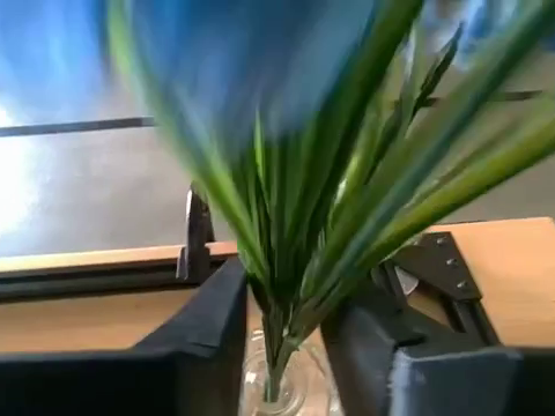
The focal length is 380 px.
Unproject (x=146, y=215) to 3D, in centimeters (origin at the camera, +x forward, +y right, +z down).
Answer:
(140.2, -50.0, 2.9)

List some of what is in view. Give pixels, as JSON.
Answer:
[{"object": "clear vase", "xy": [275, 387]}]

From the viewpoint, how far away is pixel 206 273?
0.30 meters

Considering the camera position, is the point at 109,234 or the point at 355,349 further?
the point at 109,234

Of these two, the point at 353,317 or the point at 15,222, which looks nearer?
the point at 353,317

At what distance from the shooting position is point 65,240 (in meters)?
1.32

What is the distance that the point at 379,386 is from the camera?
2.64 inches

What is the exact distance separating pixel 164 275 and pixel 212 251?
4.4 cm

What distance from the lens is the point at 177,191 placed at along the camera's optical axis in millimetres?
1486

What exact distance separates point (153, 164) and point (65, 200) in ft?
1.23

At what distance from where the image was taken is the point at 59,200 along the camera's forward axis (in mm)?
1434

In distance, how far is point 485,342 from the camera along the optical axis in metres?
0.27

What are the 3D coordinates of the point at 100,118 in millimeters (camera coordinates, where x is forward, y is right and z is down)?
(1758, -857, -433)

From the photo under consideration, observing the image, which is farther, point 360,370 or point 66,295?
point 66,295

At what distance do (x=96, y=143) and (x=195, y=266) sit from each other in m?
1.59

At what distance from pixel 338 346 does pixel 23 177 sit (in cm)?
179.5

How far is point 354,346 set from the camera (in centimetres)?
7.7

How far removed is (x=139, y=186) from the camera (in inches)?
58.84
